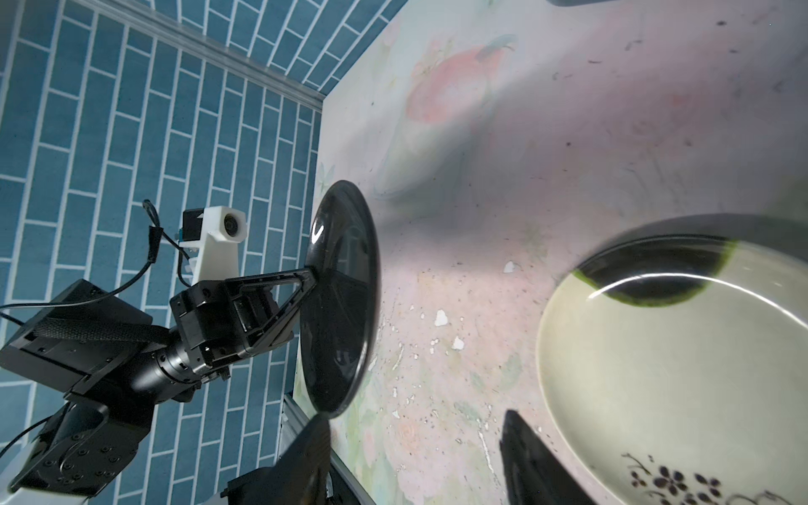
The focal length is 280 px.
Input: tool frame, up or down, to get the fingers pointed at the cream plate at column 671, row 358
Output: down
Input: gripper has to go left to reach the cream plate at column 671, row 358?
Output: no
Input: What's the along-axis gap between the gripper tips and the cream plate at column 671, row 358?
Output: 6.4 cm
